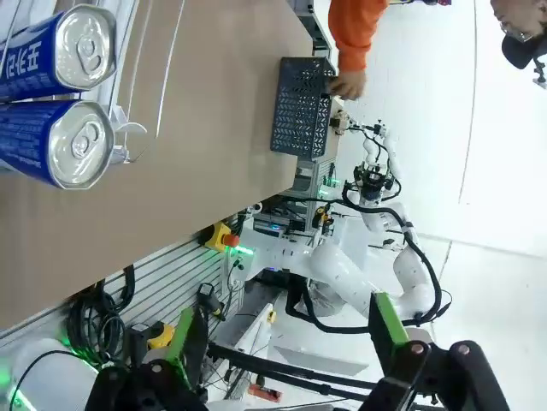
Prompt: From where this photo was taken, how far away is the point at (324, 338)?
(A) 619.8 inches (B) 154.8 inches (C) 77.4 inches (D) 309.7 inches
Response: B

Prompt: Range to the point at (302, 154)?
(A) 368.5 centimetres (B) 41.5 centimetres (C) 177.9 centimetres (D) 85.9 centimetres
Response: D

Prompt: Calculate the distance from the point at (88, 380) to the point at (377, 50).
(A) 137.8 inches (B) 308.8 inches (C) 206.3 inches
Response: C

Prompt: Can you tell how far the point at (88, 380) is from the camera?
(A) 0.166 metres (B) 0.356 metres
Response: B

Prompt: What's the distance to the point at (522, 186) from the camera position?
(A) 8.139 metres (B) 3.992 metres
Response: B

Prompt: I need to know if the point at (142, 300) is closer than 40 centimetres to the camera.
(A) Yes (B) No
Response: B

